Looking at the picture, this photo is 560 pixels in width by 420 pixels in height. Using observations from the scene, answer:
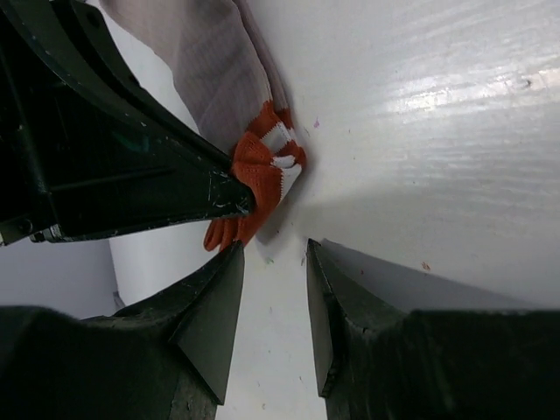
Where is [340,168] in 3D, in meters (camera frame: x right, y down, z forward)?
(0.020, -0.015, 0.130)

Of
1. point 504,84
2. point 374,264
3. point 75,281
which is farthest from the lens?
point 75,281

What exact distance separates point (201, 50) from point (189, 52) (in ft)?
0.062

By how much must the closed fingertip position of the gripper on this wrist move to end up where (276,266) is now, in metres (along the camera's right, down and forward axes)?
(0.000, 0.012, 0.030)

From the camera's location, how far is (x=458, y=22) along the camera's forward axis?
0.087 meters

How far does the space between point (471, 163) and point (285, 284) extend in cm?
11.0

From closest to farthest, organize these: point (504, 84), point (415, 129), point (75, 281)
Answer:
point (504, 84)
point (415, 129)
point (75, 281)

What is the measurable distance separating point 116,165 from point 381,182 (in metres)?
0.108

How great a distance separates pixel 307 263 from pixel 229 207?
42 millimetres

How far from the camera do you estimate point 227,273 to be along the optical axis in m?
0.117

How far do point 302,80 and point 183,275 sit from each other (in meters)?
0.232

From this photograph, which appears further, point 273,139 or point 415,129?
point 273,139

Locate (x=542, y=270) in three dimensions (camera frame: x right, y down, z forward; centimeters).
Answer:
(6.1, 1.5, 8.2)

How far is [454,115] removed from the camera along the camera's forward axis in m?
0.092

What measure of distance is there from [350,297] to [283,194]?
68 mm

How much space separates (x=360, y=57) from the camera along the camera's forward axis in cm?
11.4

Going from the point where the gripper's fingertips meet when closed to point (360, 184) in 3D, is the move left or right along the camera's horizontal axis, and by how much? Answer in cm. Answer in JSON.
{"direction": "right", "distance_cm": 3.1}

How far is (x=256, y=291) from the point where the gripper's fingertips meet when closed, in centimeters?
6.2

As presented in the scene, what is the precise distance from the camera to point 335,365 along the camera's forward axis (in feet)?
0.232

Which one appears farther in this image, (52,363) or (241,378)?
(241,378)

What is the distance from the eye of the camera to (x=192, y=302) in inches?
3.29

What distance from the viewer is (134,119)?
13.5 centimetres

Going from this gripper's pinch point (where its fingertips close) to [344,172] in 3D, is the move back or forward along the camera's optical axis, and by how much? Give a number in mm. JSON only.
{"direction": "back", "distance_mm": 20}

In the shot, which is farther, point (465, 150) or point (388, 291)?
point (388, 291)

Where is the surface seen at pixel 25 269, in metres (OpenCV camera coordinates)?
(-0.483, 0.112, 0.628)

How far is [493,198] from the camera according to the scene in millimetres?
88

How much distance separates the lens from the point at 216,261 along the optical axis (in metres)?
0.120
